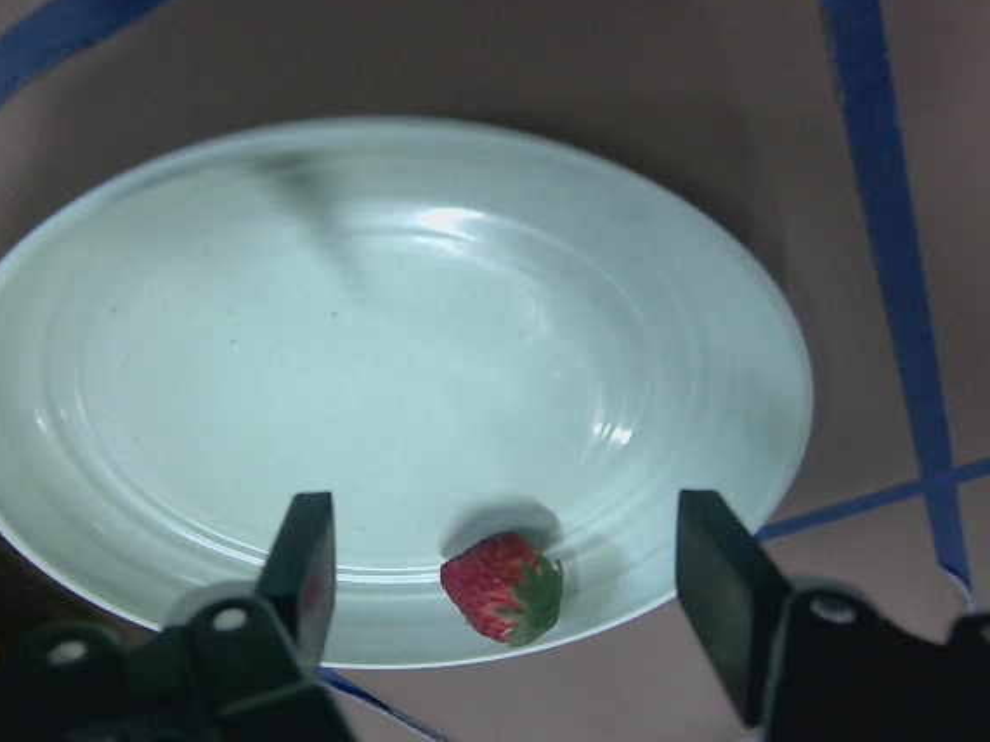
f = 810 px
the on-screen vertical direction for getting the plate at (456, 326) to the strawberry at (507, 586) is down
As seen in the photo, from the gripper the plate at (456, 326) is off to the left.
